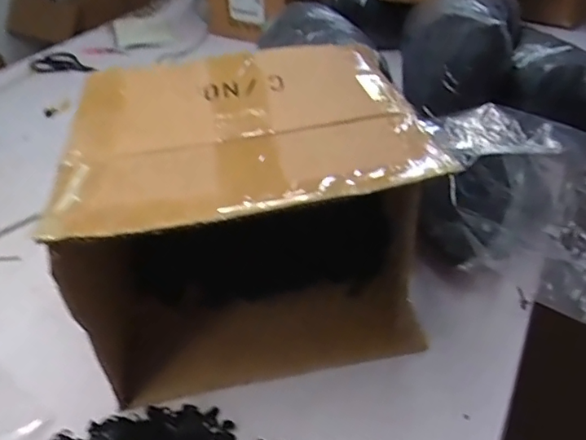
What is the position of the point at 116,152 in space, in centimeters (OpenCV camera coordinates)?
(-16.8, -6.5, 50.2)

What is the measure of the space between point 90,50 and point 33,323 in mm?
843

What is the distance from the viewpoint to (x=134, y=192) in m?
0.446

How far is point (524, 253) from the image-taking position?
61.7cm

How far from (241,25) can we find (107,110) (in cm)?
81.5

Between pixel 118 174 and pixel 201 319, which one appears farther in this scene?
pixel 201 319

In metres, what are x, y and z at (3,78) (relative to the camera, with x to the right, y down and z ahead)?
(-0.646, -0.318, 1.187)

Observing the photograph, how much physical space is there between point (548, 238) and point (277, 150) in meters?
0.405

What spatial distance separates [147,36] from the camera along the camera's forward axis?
54.00 inches

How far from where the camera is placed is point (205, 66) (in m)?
0.602

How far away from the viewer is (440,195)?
607 mm

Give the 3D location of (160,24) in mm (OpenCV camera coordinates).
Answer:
(-358, -533, 1413)

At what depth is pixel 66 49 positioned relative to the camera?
130.2 centimetres

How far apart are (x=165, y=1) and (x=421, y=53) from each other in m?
1.008

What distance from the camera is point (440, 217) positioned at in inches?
24.69

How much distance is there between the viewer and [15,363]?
2.106 feet

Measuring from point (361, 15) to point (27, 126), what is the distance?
28.70 inches

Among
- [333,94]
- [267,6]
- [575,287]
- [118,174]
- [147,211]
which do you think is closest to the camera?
[147,211]

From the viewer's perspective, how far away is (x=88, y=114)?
54.3 cm

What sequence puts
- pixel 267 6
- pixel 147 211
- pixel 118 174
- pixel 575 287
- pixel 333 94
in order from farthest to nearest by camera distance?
pixel 267 6, pixel 575 287, pixel 333 94, pixel 118 174, pixel 147 211

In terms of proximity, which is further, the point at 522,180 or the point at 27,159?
the point at 27,159

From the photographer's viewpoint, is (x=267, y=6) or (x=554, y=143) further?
(x=267, y=6)

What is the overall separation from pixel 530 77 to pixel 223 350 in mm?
610
